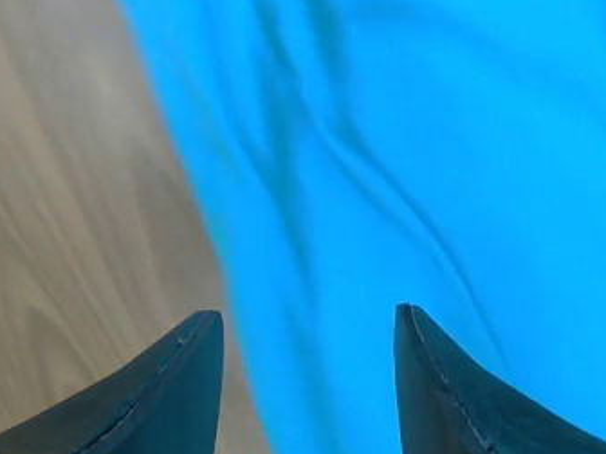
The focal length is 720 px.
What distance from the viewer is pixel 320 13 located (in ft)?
0.80

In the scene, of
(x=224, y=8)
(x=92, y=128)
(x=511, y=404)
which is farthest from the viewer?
(x=92, y=128)

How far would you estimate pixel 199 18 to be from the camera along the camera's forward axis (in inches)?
9.35

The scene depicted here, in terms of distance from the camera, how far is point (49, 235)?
27.5 centimetres

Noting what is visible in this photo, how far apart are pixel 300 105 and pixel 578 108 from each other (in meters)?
0.10

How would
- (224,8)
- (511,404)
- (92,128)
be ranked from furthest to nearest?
1. (92,128)
2. (224,8)
3. (511,404)

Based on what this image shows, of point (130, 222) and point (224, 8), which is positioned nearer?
point (224, 8)

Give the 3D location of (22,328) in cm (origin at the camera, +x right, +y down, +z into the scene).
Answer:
(-10.9, 4.0, 28.2)

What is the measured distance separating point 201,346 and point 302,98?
0.15 meters

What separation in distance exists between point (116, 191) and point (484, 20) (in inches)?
5.72

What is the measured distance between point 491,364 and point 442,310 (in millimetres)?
27

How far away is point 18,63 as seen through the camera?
267 mm

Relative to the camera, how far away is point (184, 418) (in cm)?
10.3

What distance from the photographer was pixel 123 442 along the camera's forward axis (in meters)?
0.08

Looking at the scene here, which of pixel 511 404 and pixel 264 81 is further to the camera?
pixel 264 81

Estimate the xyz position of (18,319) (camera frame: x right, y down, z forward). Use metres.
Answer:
(-0.111, 0.036, 0.281)

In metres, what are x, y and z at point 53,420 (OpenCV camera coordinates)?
(-0.031, 0.024, 0.090)

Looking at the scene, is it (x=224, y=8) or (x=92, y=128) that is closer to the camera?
(x=224, y=8)

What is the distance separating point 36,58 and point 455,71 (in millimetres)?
152

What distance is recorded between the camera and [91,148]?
26.8 centimetres

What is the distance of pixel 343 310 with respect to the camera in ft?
0.85

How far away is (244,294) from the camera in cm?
25.9

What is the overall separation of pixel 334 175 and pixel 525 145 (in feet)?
0.22
